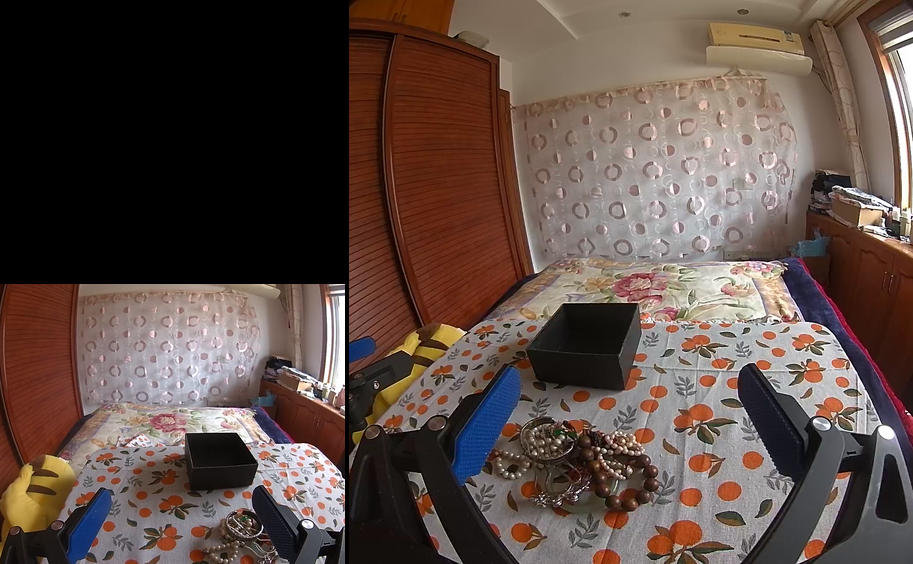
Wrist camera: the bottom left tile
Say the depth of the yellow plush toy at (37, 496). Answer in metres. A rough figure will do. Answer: 0.4
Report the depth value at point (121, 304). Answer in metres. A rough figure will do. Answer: 1.7
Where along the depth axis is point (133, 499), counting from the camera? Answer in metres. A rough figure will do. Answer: 0.3
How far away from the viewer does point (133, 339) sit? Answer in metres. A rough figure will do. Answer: 1.9
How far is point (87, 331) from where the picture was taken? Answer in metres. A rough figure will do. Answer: 1.8
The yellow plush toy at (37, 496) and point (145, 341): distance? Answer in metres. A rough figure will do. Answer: 2.0
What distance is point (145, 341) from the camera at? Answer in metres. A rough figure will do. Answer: 1.9
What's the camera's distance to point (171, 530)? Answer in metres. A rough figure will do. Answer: 0.2
